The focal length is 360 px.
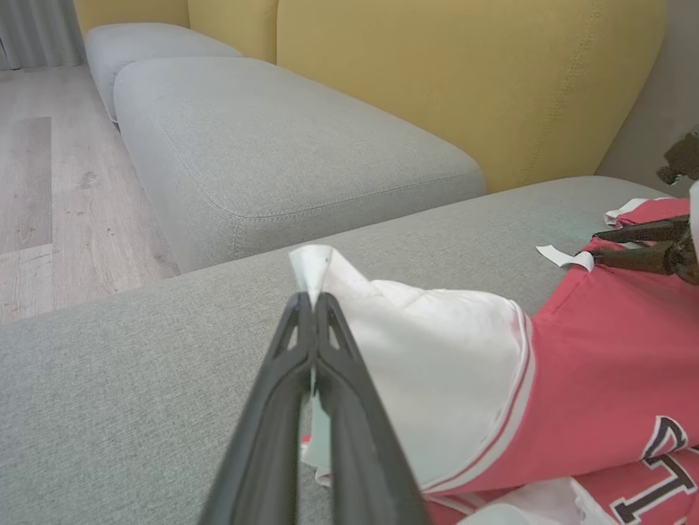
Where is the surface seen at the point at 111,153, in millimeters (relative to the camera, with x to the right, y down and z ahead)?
(-935, -433, 1315)

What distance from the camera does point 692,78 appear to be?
28.21 inches

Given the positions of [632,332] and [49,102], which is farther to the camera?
[49,102]

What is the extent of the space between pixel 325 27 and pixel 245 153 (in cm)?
75.6

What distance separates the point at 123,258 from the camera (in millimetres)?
840

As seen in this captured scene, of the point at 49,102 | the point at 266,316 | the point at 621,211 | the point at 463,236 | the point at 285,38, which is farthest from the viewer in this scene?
the point at 49,102

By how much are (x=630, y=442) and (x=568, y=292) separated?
0.14m

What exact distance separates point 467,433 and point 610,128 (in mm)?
854

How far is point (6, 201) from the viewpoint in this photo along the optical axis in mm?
967

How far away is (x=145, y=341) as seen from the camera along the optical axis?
9.37 inches

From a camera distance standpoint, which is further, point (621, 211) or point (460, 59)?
point (460, 59)

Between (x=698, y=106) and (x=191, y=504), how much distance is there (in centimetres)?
101.8

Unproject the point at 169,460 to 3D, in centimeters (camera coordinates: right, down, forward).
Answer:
(-9.5, 10.5, 17.4)

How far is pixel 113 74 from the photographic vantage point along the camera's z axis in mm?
1207

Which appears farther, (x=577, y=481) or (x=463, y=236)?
(x=463, y=236)

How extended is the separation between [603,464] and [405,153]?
552 millimetres

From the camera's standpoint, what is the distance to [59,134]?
1404mm

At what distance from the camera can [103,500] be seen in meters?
0.15

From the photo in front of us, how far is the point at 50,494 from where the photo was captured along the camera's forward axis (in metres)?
0.15

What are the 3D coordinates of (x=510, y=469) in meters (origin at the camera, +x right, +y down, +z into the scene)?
(0.074, 0.095, 0.165)

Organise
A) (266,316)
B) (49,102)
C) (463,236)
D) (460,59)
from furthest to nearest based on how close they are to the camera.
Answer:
(49,102) > (460,59) > (463,236) > (266,316)

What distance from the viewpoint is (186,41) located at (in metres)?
1.47

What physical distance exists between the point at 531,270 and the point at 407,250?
11.6 cm
